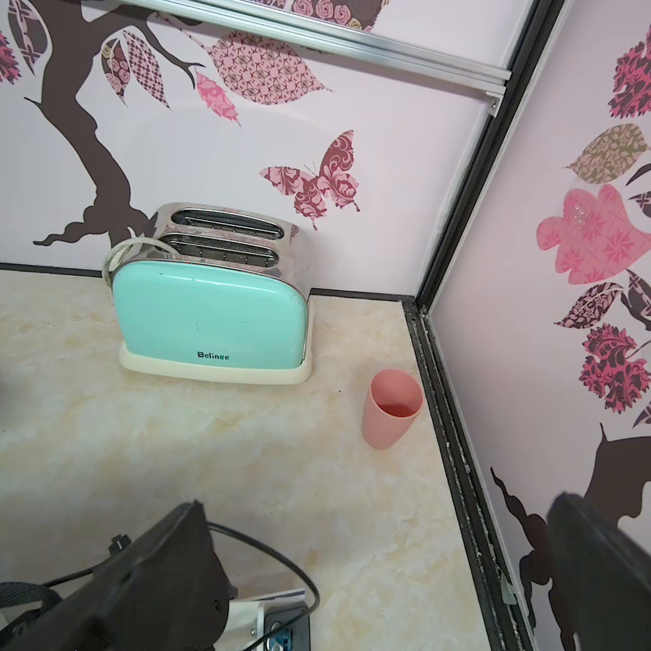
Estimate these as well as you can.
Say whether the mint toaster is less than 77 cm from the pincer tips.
yes
